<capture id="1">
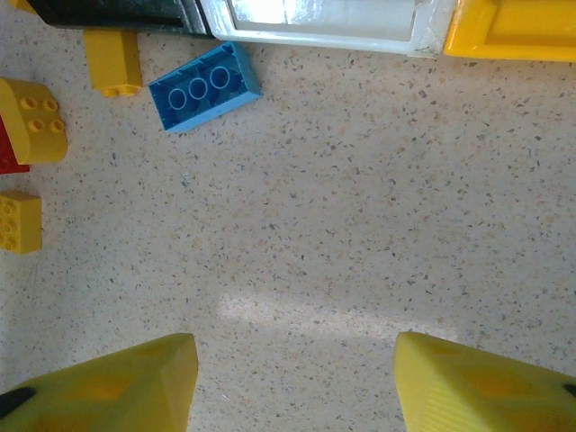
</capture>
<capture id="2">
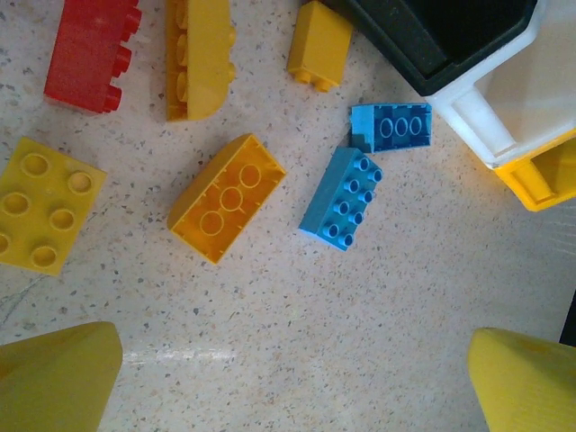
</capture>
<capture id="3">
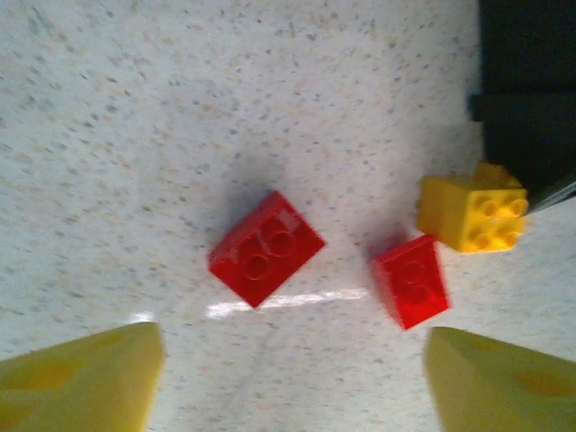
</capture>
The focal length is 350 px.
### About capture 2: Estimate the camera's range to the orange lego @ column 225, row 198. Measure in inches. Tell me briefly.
About 7.2 inches from the camera.

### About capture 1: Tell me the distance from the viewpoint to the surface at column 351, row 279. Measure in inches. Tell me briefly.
That's 9.2 inches.

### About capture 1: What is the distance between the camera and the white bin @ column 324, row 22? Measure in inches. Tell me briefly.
Close to 6.7 inches.

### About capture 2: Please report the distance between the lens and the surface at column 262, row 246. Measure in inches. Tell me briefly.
Depth: 8.8 inches.

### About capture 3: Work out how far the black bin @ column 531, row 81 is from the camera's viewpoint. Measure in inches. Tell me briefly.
It's roughly 6.3 inches from the lens.

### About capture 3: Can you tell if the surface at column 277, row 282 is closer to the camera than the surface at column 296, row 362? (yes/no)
Yes

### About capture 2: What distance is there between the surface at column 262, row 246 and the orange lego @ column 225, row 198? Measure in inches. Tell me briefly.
Just about 2.1 inches.

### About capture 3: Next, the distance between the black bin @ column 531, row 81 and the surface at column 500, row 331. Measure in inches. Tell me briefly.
roughly 6.7 inches

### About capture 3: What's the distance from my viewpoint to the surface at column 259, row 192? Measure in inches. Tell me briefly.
Depth: 6.9 inches.

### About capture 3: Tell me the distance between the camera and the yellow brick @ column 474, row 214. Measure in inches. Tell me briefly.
6.4 inches, roughly.

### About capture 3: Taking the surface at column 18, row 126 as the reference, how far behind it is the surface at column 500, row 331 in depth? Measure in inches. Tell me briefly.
Depth difference is 3.9 inches.

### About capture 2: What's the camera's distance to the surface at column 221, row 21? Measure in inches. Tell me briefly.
That's 5.9 inches.

